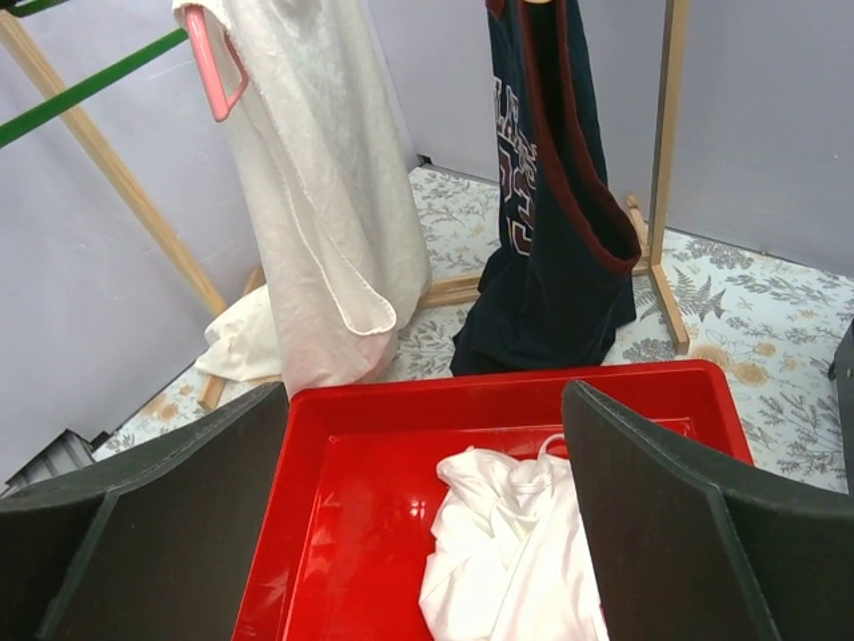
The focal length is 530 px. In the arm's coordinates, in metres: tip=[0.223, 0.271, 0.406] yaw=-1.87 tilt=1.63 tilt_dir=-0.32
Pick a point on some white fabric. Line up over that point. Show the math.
White fabric: at (315, 146)
Spot straight below the gripper: below the picture
Gap right in the picture ≈ -0.098 m
Gap up in the picture ≈ 0.275 m
Picture right, in the arm's axes = (cos(yaw), sin(yaw)) = (cos(-1.87), sin(-1.87)) = (-0.295, -0.956)
Picture up, in the arm's axes = (-sin(yaw), cos(yaw)) = (0.956, -0.295)
Move = gap right × picture right + gap up × picture up = -0.098 × (-0.295, -0.956) + 0.275 × (0.956, -0.295) = (0.292, 0.013) m
Target = tip + move = (0.223, 0.271) + (0.292, 0.013) = (0.515, 0.284) m
Distance to move = √(0.292² + 0.013²) = 0.292 m
Lined up before the move (within 0.02 m)? 0.292 ≥ 0.02, so no
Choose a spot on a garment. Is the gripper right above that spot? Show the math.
Garment: at (553, 306)
Spot straight below the gripper: below the picture
Gap right in the picture ≈ 0.054 m
Gap up in the picture ≈ 0.246 m
Picture right, in the arm's axes = (cos(yaw), sin(yaw)) = (cos(-1.87), sin(-1.87)) = (-0.295, -0.956)
Picture up, in the arm's axes = (-sin(yaw), cos(yaw)) = (0.956, -0.295)
Move = gap right × picture right + gap up × picture up = 0.054 × (-0.295, -0.956) + 0.246 × (0.956, -0.295) = (0.219, -0.124) m
Target = tip + move = (0.223, 0.271) + (0.219, -0.124) = (0.442, 0.147) m
Distance to move = √(0.219² + (-0.124)²) = 0.252 m
Lined up (within 0.02 m)? 0.252 ≥ 0.02, so no
